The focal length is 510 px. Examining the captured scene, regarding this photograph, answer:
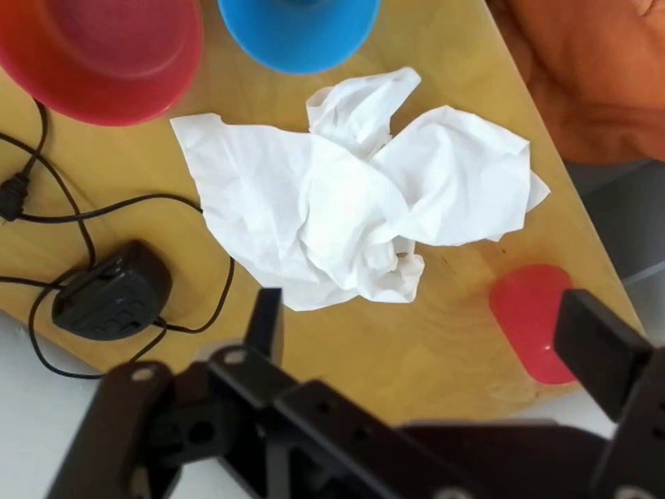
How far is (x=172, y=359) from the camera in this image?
520mm

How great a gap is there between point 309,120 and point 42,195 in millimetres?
221

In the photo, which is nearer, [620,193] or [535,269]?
[535,269]

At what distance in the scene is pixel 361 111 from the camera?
1.126ft

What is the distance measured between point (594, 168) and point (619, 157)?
3.1 centimetres

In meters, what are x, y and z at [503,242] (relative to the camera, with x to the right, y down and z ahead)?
(0.148, -0.006, 0.442)

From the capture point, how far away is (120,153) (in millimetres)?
375

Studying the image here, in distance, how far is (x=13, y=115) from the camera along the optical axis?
0.353 metres

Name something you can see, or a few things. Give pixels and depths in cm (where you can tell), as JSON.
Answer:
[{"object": "black cord", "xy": [158, 196]}, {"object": "red cup", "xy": [530, 326], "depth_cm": 43.0}]

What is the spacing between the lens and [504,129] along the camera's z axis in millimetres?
372

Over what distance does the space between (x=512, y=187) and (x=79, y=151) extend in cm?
32.5

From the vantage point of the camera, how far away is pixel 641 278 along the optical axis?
605mm

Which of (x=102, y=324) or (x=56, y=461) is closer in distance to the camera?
(x=102, y=324)

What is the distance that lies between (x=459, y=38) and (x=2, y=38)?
0.271m

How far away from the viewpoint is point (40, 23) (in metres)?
0.303

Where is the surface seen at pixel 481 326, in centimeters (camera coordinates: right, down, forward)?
(14.7, 7.6, 50.8)

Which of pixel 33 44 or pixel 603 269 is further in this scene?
pixel 603 269

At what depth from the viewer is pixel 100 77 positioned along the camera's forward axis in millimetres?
323
